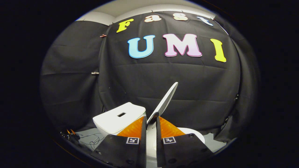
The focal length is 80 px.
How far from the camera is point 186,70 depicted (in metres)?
0.584

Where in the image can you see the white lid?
[166,99]

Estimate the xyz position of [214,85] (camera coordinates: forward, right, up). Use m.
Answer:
(0.513, 0.580, 0.001)

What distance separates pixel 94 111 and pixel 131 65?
3.366 ft

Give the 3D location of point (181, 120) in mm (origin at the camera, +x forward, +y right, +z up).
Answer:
(690, 326, -448)

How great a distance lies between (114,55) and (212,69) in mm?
1083

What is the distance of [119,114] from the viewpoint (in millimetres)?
459

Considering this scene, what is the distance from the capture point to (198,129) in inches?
24.85

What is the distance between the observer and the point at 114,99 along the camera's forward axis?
3.210ft

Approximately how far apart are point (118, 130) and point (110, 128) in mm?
47

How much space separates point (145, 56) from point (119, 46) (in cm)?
39.5

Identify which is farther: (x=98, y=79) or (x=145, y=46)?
(x=98, y=79)

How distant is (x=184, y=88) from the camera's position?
62.5cm

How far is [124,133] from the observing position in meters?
0.076

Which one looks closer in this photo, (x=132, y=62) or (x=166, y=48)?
(x=166, y=48)

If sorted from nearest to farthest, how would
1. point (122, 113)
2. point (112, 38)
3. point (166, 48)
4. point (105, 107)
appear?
1. point (122, 113)
2. point (166, 48)
3. point (112, 38)
4. point (105, 107)

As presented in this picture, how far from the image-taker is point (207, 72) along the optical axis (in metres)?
0.518

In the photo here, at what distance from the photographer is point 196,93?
59.2 cm
